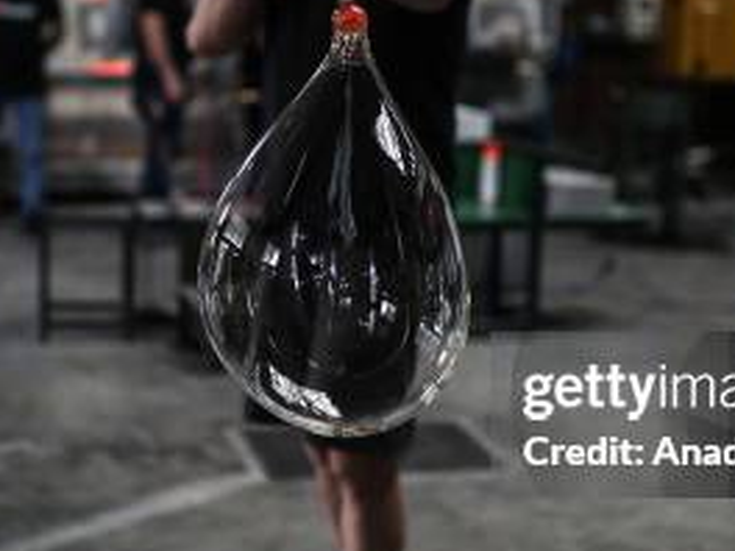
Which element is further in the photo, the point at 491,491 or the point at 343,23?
the point at 491,491

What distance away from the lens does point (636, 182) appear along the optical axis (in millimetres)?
9185

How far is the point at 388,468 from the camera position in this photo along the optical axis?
2.39 m

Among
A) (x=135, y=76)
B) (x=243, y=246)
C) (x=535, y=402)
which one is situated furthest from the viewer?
(x=135, y=76)

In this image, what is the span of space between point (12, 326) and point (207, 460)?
1.78m

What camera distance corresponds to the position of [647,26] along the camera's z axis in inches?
435

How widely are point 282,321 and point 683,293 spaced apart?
5.71 m

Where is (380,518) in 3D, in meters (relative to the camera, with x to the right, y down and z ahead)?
(0.02, 0.38, 2.41)

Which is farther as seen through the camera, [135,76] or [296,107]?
[135,76]

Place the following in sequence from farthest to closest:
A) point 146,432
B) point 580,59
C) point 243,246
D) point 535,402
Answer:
point 580,59 > point 146,432 > point 535,402 > point 243,246

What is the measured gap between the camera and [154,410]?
459cm

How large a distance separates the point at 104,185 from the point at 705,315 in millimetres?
3758

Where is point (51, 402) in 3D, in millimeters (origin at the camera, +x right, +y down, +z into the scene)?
(-956, 383, 4657)

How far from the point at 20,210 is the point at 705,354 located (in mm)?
7001

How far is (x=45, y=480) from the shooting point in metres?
3.91

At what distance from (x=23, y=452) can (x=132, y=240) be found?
4.46 feet

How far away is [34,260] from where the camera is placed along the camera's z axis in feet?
22.9

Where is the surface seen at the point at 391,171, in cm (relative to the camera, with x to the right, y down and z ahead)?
(2, -8, 120)

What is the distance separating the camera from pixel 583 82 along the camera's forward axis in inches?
467

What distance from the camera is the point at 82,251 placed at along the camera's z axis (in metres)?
7.26

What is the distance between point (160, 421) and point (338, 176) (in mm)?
3374

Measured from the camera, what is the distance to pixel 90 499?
3775mm
